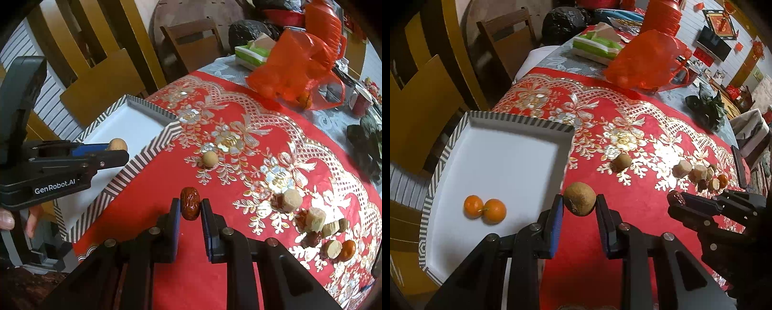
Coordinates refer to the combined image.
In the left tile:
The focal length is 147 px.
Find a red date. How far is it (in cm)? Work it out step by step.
Pixel: (190, 203)
Endpoints: (189, 186), (191, 220)
Apparent span = sqrt((191 - 189)^2 + (220 - 186)^2) = 34 px
Actual span ≈ 2.9 cm
Distance from the camera = focal length * actual span / apparent span = 147 * 2.9 / 34 = 12.5 cm
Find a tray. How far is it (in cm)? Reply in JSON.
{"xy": [153, 145], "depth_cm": 24.0}
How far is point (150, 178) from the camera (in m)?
0.242
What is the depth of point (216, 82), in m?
0.347
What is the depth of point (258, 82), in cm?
27.1
